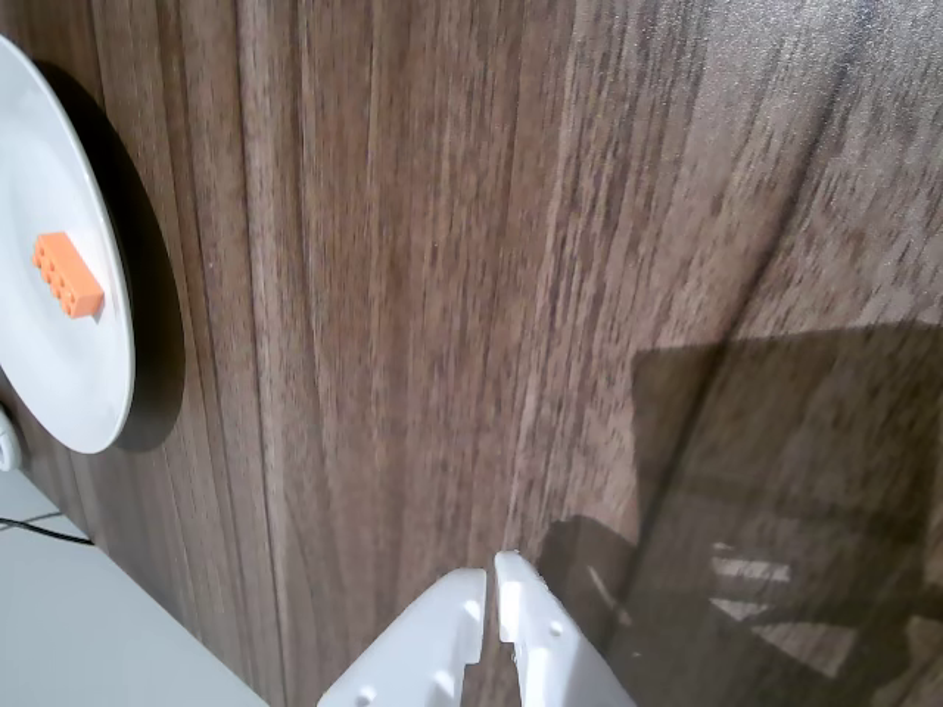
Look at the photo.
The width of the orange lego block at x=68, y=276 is 17 millimetres.
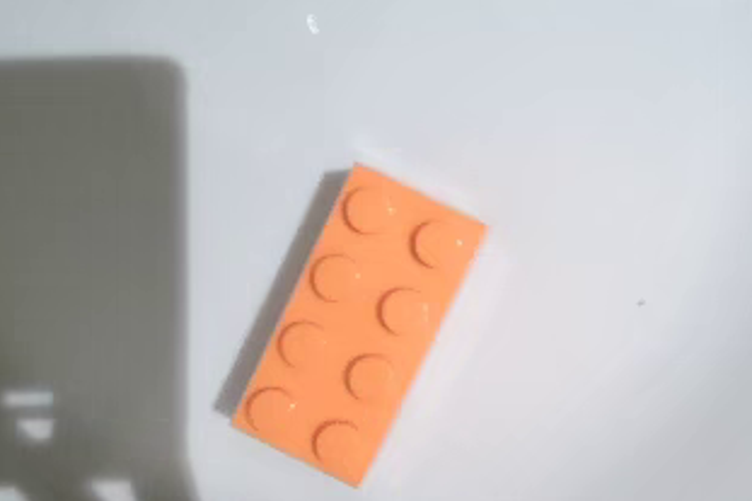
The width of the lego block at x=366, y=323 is 19 millimetres.
